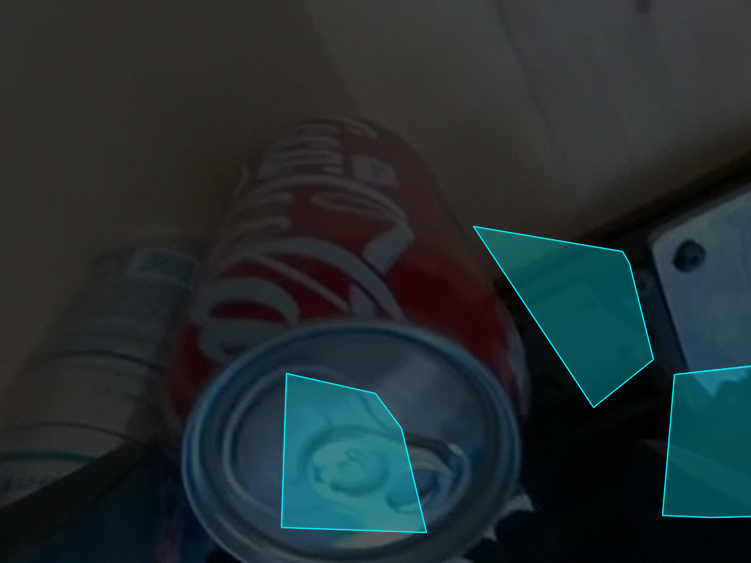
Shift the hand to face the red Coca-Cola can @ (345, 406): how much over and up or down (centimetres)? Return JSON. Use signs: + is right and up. {"right_cm": -1.0, "up_cm": 1.1}
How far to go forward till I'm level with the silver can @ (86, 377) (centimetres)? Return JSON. {"result_cm": 4.0}
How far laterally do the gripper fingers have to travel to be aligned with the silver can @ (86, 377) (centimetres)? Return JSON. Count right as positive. {"right_cm": -6.6}
